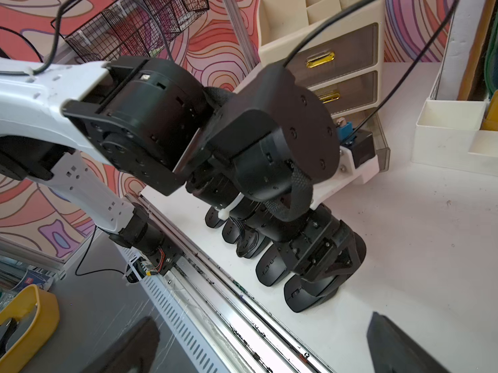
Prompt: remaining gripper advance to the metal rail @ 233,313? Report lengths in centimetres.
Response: About 23.4 centimetres.

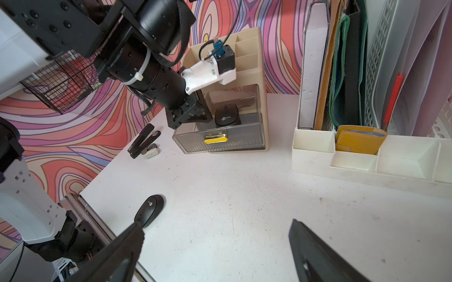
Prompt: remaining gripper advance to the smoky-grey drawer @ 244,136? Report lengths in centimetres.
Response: About 21.6 centimetres.

